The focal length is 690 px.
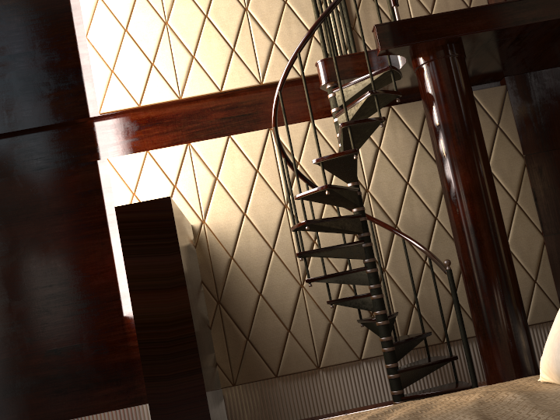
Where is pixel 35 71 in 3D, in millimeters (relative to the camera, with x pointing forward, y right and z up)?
(5100, -1801, 1021)

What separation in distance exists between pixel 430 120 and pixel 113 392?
2.82 meters

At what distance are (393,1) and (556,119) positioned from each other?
1.78m

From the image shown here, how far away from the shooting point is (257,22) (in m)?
5.19

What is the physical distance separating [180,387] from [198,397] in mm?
109

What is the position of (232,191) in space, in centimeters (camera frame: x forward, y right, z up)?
(498, -34, 13)

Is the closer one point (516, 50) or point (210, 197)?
point (516, 50)

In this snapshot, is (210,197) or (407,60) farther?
(210,197)

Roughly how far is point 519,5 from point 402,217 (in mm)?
1620

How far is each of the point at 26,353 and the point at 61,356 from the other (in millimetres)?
245

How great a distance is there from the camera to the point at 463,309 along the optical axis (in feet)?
16.2

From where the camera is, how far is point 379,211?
5.00m

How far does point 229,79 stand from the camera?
5.11 meters

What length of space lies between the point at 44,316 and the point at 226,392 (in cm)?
139

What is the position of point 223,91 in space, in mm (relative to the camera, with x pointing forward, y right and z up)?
(5112, -416, 874)

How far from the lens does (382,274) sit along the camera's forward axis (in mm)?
4782

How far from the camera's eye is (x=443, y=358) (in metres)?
4.41

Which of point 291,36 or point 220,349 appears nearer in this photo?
point 220,349

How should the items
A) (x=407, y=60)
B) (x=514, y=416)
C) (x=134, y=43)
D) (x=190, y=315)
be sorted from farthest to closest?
(x=134, y=43)
(x=407, y=60)
(x=190, y=315)
(x=514, y=416)

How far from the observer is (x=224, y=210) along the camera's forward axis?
496 centimetres

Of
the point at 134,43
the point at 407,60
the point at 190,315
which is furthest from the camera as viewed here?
the point at 134,43

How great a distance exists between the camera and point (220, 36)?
5156mm

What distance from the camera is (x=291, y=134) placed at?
5063 millimetres
